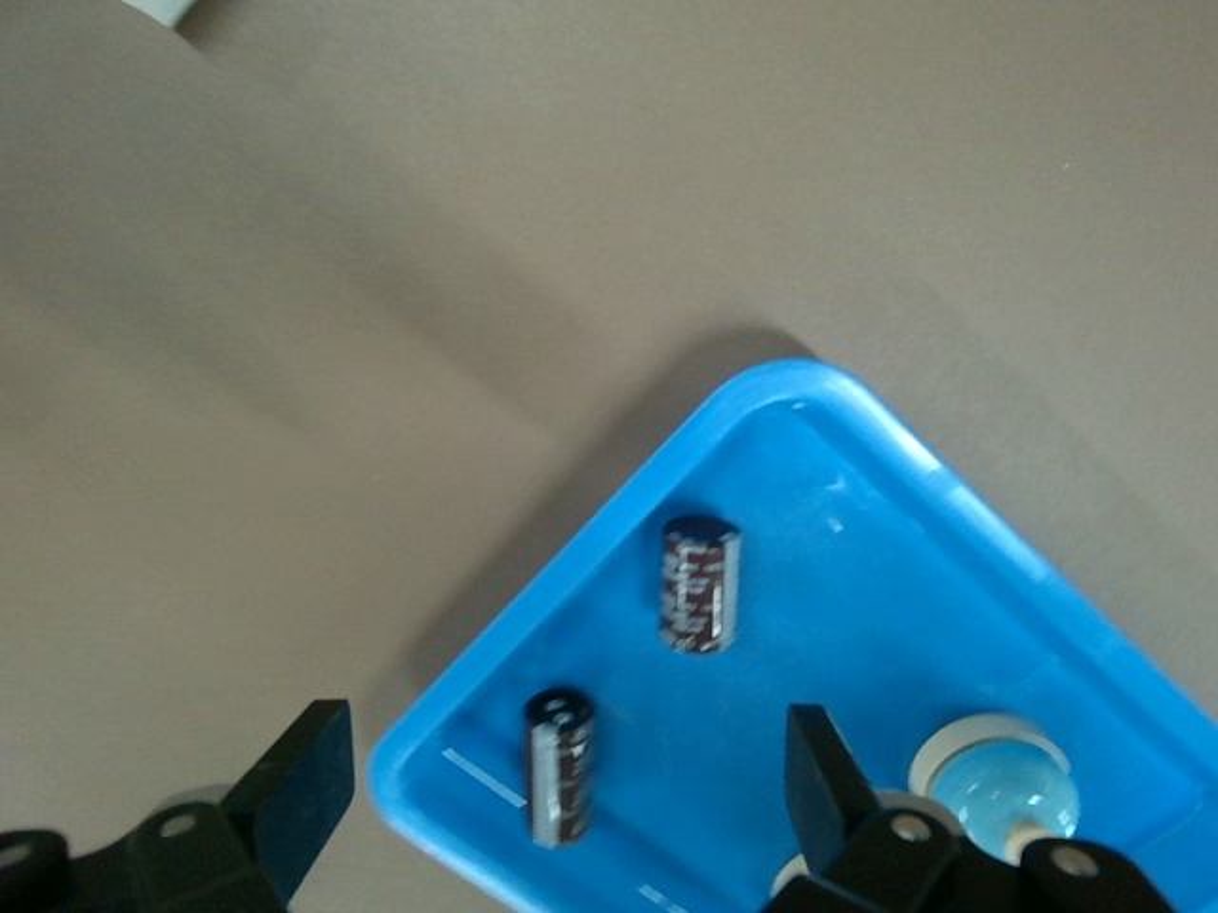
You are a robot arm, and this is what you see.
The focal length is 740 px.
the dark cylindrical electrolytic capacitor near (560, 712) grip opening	26 millimetres
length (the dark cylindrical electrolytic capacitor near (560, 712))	67 millimetres
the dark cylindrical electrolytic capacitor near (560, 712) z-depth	304 millimetres
